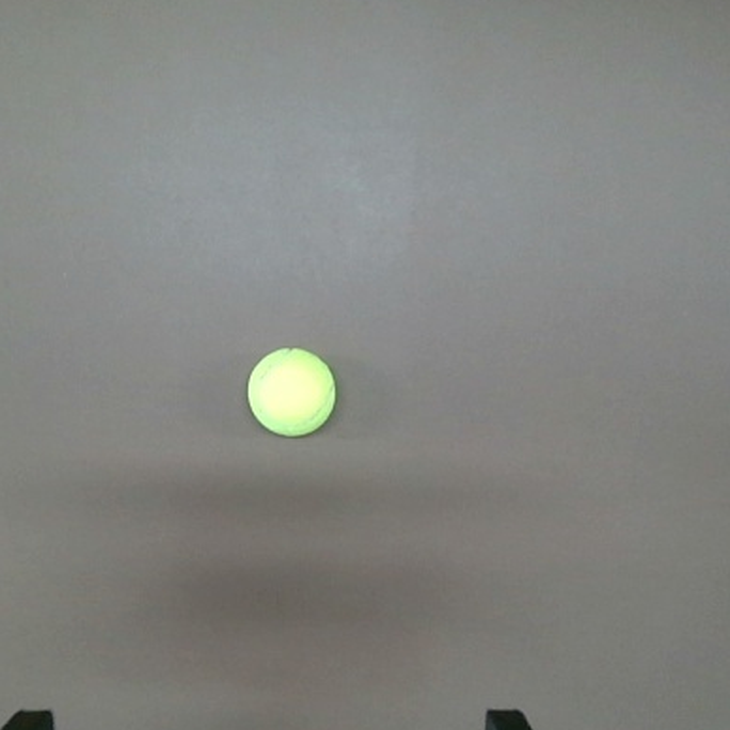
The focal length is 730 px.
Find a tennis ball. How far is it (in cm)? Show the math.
Pixel: (288, 394)
Opposite edges: (247, 393), (337, 393)
Size in the image = 337 − 247 = 90 px
True size ≈ 6.7 cm
Depth = focal length × true size / size in the image = 730 × 6.7 / 90 = 54.3 cm
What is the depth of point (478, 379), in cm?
57.9
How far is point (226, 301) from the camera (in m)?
0.570
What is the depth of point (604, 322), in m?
0.571
